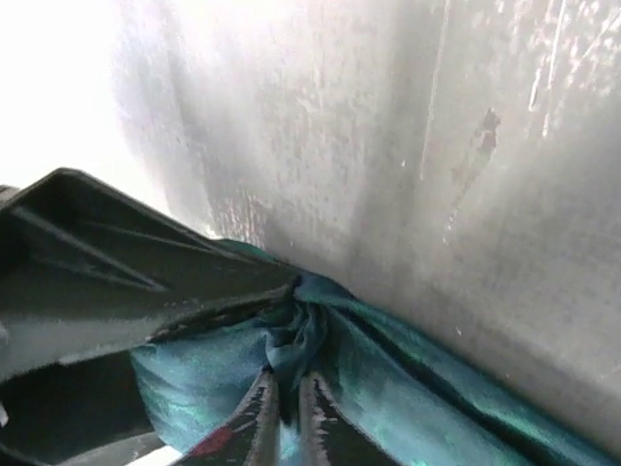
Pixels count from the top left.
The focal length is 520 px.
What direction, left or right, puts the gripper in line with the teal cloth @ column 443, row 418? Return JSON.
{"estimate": "right"}

